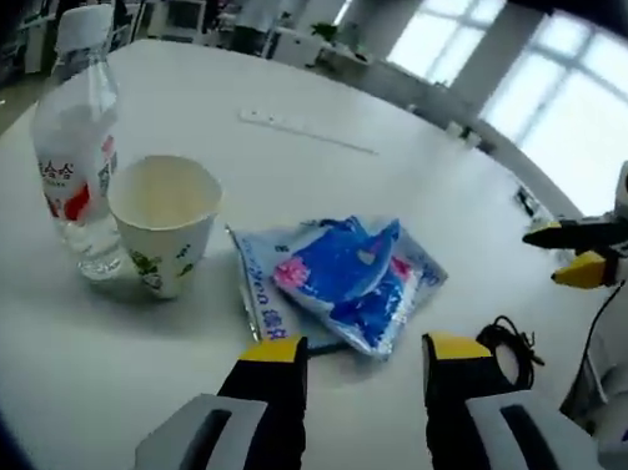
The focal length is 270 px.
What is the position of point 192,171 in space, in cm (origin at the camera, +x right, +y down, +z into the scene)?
(-8.1, -4.0, 15.9)

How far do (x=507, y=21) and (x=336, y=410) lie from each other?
3.644m

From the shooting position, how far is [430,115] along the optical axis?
2029 millimetres

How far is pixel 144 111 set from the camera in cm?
31.7

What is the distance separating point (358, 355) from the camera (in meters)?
0.195

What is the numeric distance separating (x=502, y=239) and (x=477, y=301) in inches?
11.14

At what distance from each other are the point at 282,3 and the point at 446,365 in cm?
282.7

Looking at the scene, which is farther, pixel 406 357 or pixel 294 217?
pixel 294 217

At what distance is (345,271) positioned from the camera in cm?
21.6

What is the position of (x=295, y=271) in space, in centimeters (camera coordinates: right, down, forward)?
(-1.5, 2.9, 21.1)

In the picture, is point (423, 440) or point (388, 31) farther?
point (388, 31)

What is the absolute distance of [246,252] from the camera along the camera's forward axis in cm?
19.7

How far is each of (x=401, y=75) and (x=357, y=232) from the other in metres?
2.286

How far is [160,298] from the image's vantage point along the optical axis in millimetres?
167

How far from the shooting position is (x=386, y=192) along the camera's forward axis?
0.406 metres

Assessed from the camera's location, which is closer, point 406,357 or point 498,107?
point 406,357

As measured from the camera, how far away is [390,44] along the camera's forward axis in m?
3.444
